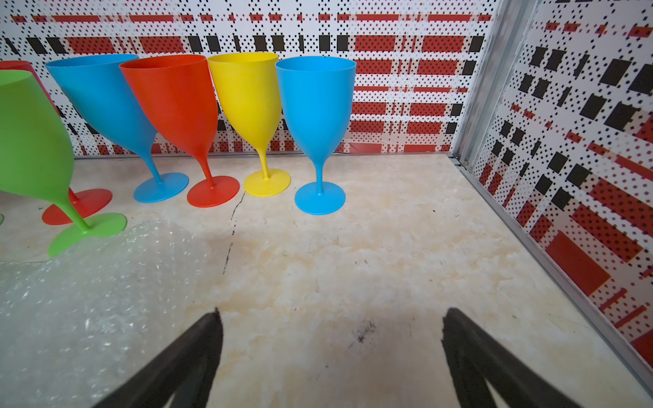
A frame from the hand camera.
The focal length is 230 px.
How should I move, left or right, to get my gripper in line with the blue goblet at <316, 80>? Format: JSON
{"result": "left"}
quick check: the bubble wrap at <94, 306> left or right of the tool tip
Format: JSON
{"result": "left"}
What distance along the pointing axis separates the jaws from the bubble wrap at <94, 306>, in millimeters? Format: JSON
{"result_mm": 90}
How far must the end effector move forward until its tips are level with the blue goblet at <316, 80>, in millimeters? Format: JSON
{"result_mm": 176}
